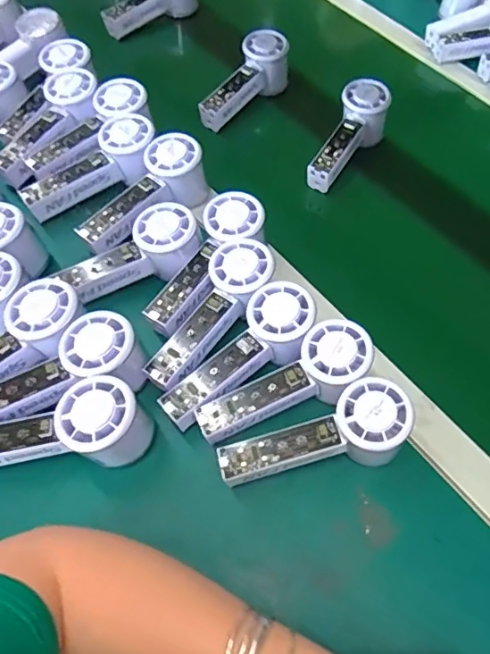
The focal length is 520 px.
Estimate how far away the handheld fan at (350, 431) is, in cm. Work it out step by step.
Opposite edges: (228, 486), (409, 399)
Physical size ≈ 15.9 cm
Size in the image = √((409 - 228)² + (486 - 399)²) = 201 px
Depth = focal length · physical size / size in the image = 520 · 15.9 / 201 = 41.1 cm
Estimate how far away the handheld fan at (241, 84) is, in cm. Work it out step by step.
Opposite edges: (282, 34), (214, 132)
Physical size ≈ 15.5 cm
Size in the image = √((282 - 214)² + (132 - 34)²) = 119 px
Depth = focal length · physical size / size in the image = 520 · 15.5 / 119 = 67.7 cm
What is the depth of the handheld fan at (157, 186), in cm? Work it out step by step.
Opposite edges: (74, 230), (202, 166)
Physical size ≈ 14.6 cm
Size in the image = √((202 - 74)² + (230 - 166)²) = 143 px
Depth = focal length · physical size / size in the image = 520 · 14.6 / 143 = 53.1 cm
